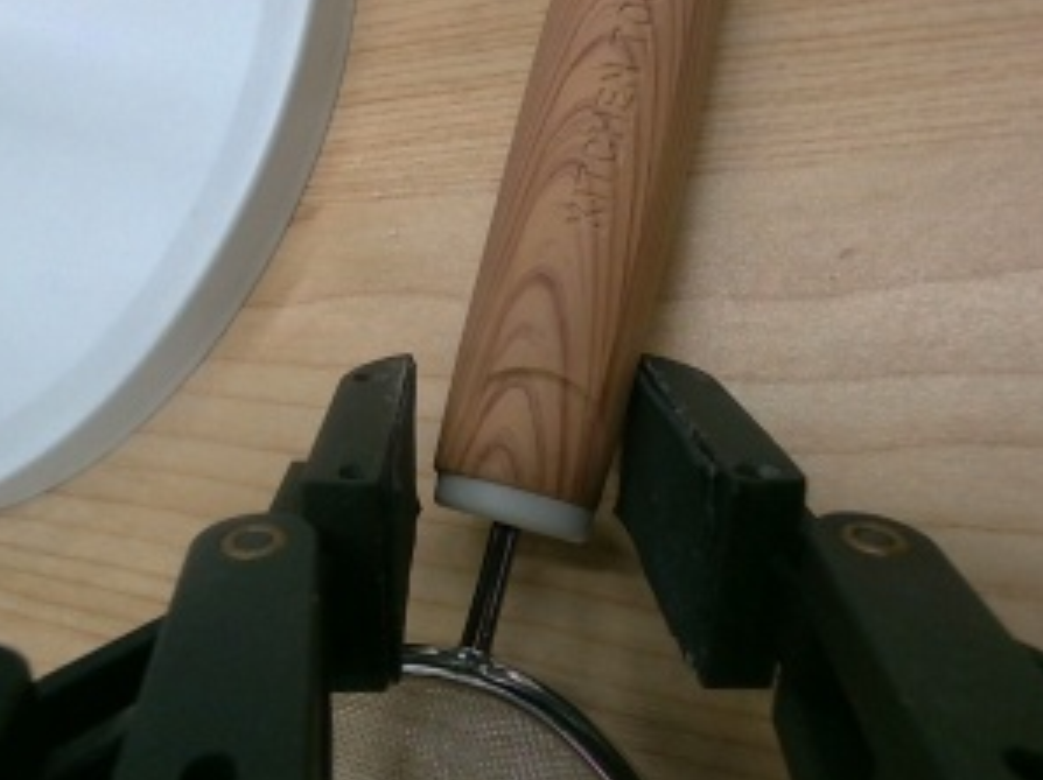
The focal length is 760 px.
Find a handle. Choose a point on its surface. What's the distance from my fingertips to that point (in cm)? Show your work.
Where the fingertips would meet: at (537, 453), depth ≈ 11.2 cm
Handle: at (600, 148), depth ≈ 9.3 cm
Forward = object depth − fingertip depth = 9.3 − 11.2 = -1.9 cm
Right of the fingertips ≈ 0.6 cm
Down from the fingertips ≈ -3.9 cm
Total distance = √(forward² + right² + down²) = √((-1.9)² + 0.6² + (-3.9)²) = 4.4 cm
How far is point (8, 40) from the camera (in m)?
0.156
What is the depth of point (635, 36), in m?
0.095
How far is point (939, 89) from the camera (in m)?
0.101
